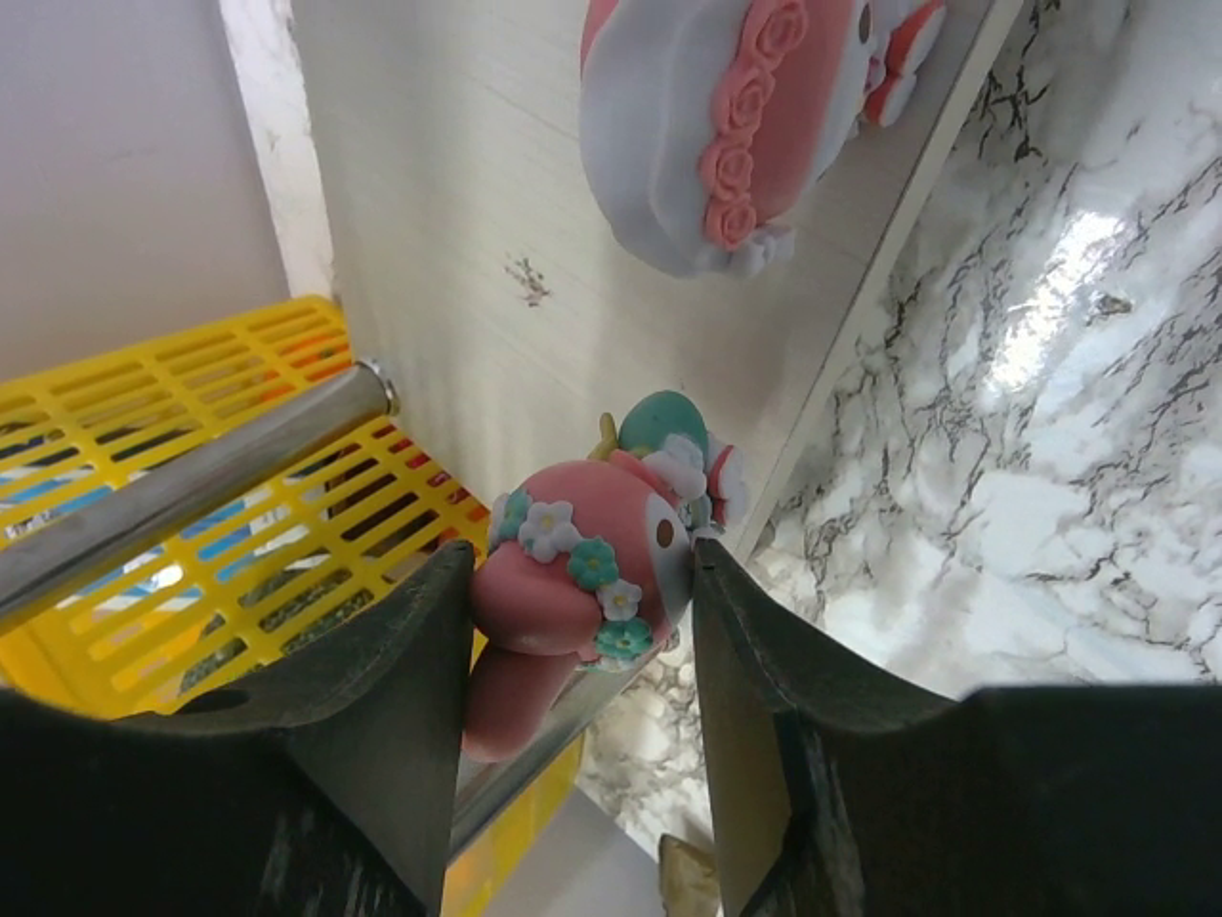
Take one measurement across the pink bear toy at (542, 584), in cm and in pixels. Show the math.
Physical span ≈ 3.6 cm
Opposite edges: (493, 516), (604, 669)
Span in the image = √((604 − 493)² + (669 − 516)²) = 189 px
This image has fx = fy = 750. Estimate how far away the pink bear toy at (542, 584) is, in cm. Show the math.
Depth = focal length × physical span / span in the image = 750 × 3.6 / 189 = 14.3 cm
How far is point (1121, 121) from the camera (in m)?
0.158
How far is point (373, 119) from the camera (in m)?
0.229
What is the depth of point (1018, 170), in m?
0.177
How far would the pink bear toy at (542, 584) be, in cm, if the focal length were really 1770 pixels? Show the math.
Depth = focal length × physical span / span in the image = 1770 × 3.6 / 189 = 33.7 cm
